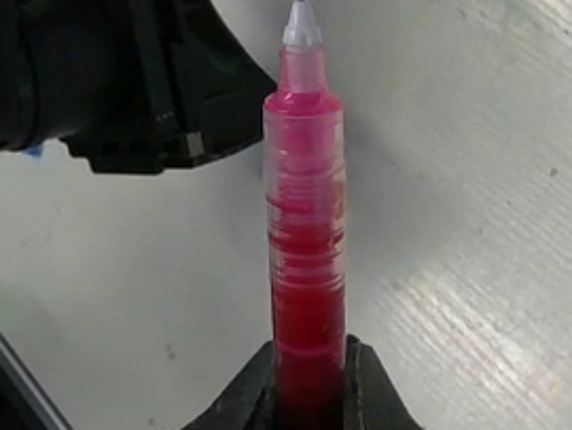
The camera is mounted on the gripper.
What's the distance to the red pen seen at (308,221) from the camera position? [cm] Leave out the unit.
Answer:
10
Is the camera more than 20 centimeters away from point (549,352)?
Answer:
yep
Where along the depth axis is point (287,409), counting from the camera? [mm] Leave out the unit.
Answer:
114
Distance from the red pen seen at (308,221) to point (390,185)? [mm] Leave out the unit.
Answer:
289
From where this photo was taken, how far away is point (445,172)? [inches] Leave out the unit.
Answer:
15
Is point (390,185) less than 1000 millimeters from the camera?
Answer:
yep
